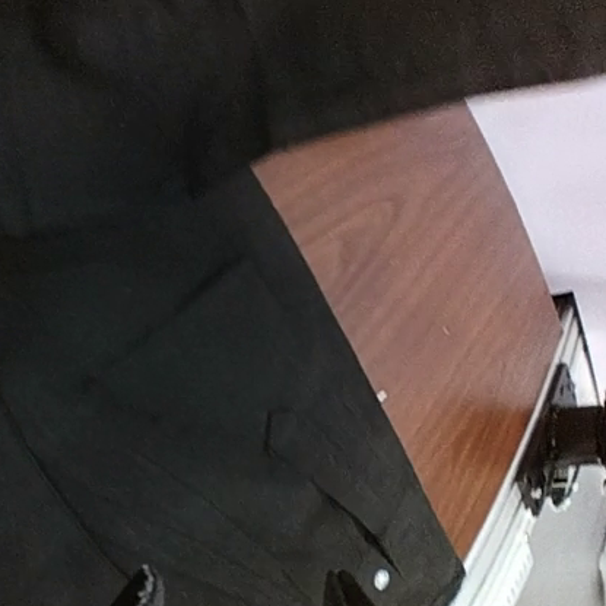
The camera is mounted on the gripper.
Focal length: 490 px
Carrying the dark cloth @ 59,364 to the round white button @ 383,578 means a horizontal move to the right in the frame.
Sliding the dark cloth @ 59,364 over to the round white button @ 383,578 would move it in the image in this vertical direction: down.
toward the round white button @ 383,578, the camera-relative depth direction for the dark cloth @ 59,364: farther
